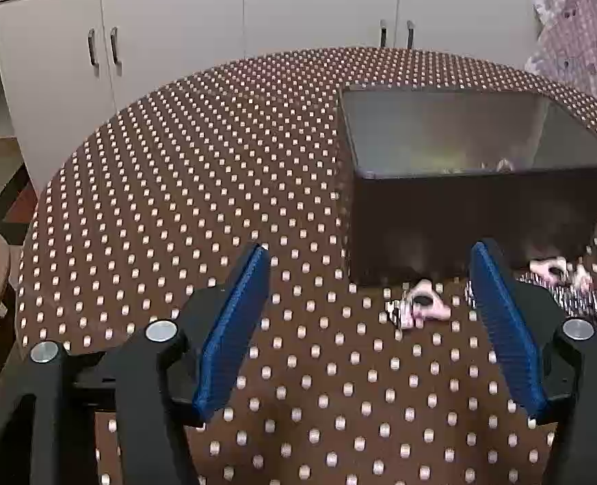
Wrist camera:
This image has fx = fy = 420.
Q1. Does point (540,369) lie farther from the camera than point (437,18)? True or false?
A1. false

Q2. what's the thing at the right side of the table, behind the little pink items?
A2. a dark open-topped box

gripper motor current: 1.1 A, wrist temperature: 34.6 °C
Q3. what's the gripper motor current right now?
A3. the gripper motor current is 1.1 A.

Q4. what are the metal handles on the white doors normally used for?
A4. pulling the doors open

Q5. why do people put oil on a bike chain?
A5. oil cuts down friction and helps keep the chain from rusting.

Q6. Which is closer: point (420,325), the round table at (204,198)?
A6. point (420,325)

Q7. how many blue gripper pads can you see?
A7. there are two blue gripper pads.

